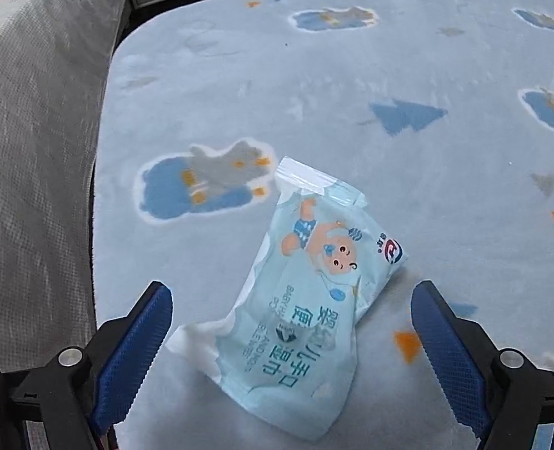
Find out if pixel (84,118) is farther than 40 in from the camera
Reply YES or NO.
NO
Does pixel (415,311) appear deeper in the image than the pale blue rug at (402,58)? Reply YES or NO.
NO
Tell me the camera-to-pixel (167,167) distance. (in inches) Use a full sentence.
Pixel (167,167) sits 8.1 in from the camera.
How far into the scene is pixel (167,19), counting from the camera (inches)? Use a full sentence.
Pixel (167,19) sits 12.5 in from the camera.
